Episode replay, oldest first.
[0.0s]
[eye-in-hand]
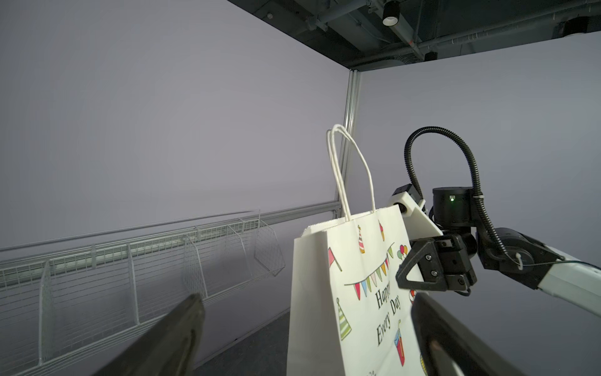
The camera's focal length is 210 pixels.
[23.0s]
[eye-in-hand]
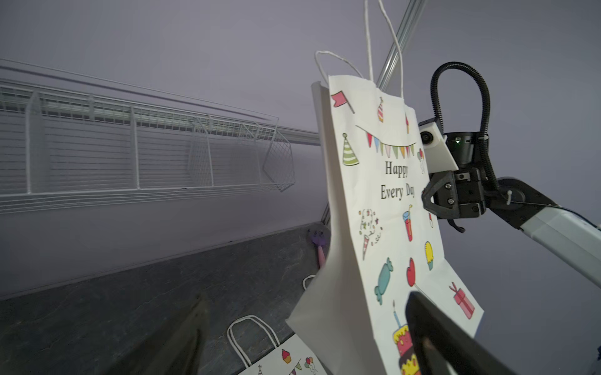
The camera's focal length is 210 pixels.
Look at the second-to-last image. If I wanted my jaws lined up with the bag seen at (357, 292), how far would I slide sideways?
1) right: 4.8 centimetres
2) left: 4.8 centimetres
1)
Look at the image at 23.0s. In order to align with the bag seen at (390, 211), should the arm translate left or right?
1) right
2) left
1)
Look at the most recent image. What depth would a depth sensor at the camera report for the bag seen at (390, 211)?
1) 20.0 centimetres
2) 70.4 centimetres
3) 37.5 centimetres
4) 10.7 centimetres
1)
